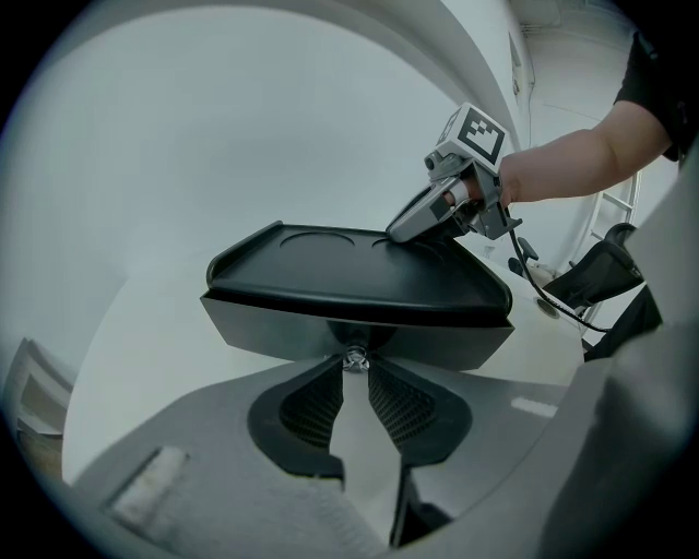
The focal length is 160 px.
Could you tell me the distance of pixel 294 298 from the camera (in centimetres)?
11.7

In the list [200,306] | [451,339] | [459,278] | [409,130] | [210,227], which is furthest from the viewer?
[409,130]

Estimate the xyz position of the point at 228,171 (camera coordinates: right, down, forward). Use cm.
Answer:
(-23.8, -20.6, 24.5)

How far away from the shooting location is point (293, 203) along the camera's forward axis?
35.3cm

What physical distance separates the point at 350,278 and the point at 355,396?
0.098 metres

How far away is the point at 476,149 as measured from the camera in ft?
0.373

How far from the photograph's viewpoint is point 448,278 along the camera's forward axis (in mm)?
140

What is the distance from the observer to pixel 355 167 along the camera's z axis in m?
0.378

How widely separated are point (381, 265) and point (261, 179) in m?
0.321

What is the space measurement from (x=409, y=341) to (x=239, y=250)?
0.173 meters

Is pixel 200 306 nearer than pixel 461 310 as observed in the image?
No

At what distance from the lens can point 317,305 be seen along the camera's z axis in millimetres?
118

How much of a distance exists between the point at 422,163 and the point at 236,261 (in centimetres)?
60.0

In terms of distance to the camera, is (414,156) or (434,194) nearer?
(434,194)

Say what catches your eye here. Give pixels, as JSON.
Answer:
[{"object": "small silver knob", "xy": [353, 358]}]

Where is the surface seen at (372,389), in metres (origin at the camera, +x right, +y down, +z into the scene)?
(0.016, 0.080, 0.104)

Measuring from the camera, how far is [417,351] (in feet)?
0.393

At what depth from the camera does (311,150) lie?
30.9 cm
